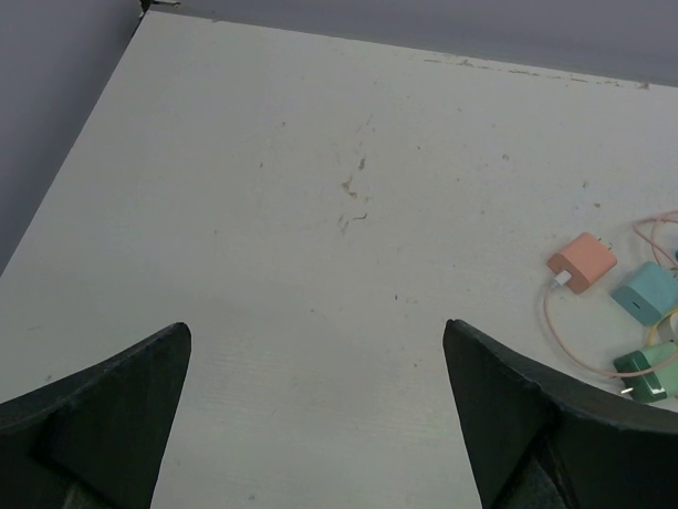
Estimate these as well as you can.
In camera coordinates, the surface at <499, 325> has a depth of 388 mm.
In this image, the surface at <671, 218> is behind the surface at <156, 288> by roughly 62 mm.
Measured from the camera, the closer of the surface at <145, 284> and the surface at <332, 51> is the surface at <145, 284>.
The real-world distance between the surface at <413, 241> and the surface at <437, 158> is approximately 111 mm.
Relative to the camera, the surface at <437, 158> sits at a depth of 474 mm.
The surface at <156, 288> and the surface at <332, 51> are 363 mm apart.
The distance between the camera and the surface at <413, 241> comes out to 424 mm.
